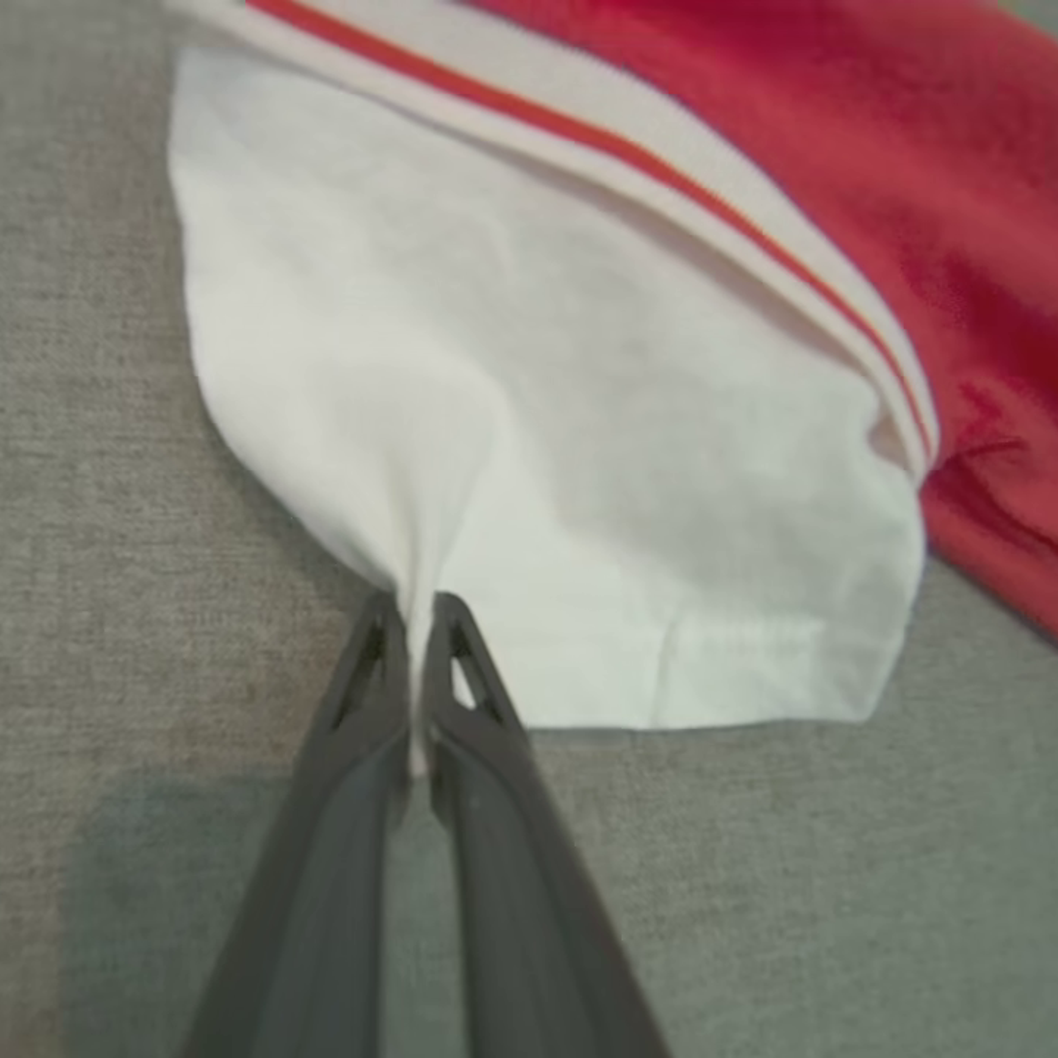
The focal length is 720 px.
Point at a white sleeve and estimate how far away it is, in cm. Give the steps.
Pixel: (551, 443)
Endpoints: (185, 301), (911, 604)
Size in the image = sqrt((911 - 185)^2 + (604 - 301)^2) = 787 px
True size ≈ 13.2 cm
Depth = focal length * true size / size in the image = 720 * 13.2 / 787 = 12.1 cm
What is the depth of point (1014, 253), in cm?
12.6
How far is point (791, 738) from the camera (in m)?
0.139
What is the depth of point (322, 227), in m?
0.121
